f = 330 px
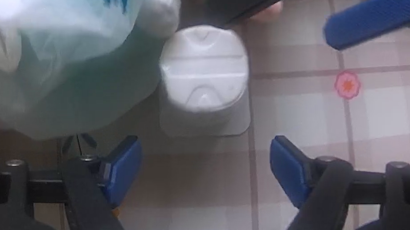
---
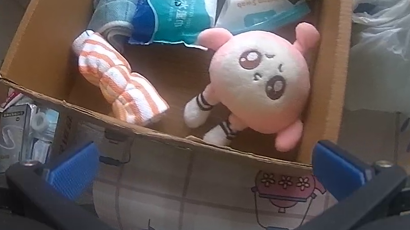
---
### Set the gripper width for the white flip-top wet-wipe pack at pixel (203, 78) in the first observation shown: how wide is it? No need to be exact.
The estimated width of the white flip-top wet-wipe pack at pixel (203, 78) in the first observation shown is 5 cm.

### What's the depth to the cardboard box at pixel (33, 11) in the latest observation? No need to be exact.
From where the picture was taken, the cardboard box at pixel (33, 11) in the latest observation is about 28 cm away.

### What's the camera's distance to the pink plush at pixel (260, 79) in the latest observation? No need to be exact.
The range from the camera to the pink plush at pixel (260, 79) in the latest observation is 27 cm.

